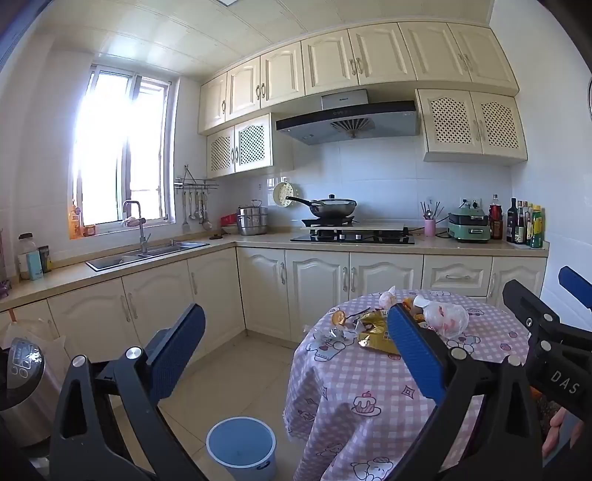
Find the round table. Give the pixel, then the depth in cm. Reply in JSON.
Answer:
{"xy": [370, 389], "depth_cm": 31.3}

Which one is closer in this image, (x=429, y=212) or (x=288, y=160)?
(x=429, y=212)

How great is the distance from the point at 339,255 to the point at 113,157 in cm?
181.8

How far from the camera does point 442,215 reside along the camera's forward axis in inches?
56.10

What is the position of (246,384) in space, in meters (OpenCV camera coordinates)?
(-0.293, 0.860, 1.156)

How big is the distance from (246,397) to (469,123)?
210.8cm

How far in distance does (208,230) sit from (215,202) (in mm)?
297

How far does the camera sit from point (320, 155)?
71.20 inches

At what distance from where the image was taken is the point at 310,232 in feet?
5.412

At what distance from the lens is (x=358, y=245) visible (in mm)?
1201

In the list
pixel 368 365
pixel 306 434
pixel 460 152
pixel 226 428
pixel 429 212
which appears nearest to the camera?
pixel 368 365

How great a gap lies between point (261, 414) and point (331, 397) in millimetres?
886

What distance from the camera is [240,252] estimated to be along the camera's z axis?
159.2 centimetres

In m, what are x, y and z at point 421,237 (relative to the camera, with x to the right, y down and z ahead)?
(0.812, -0.025, 1.323)

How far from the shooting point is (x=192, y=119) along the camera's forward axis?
1778mm

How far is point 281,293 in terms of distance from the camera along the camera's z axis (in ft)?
4.878

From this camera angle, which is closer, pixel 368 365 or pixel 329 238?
pixel 368 365

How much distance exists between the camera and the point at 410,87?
1.082 m
